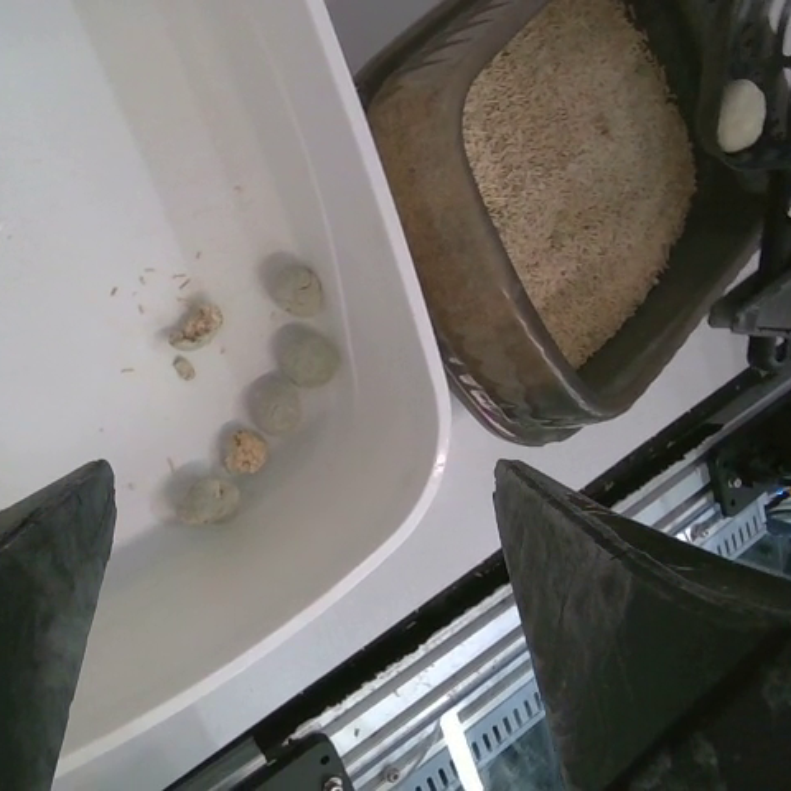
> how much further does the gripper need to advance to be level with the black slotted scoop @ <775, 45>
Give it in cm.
24.5 cm from the fingertips.
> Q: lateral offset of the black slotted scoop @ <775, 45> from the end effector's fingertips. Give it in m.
0.228 m to the right.
